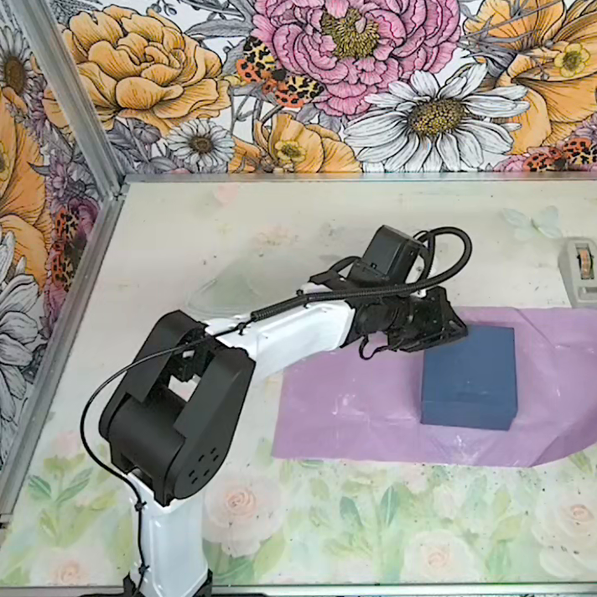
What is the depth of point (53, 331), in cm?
107.7
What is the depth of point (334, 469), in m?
0.878
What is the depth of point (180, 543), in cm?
59.1
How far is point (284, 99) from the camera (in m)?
1.151
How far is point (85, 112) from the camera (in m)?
1.131
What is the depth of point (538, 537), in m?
0.820
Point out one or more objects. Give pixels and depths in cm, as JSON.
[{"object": "grey tape dispenser", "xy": [580, 256], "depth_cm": 106.1}]
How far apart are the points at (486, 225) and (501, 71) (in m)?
0.276
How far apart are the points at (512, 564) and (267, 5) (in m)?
0.881
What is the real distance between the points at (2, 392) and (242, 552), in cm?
43.3
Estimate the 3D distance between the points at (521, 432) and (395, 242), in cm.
36.4
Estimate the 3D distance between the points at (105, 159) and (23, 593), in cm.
73.4
